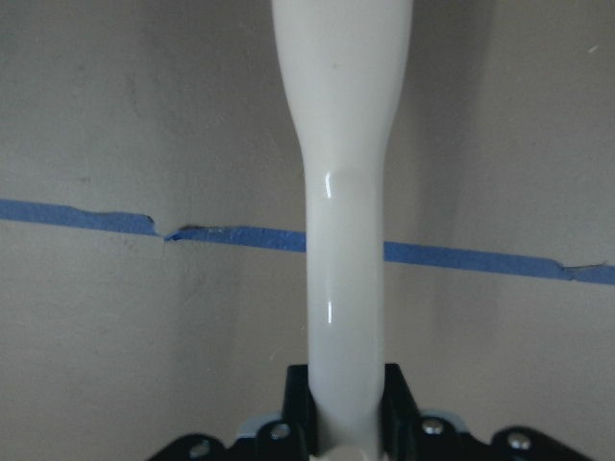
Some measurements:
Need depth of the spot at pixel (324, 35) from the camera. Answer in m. 0.12 metres.
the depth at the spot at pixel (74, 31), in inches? 7 inches.
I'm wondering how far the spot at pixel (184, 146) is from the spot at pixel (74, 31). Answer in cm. 6 centimetres.
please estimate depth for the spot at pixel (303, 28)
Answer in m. 0.12 metres.
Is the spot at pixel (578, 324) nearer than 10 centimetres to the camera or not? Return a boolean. False
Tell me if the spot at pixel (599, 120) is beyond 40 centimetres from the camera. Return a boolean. False
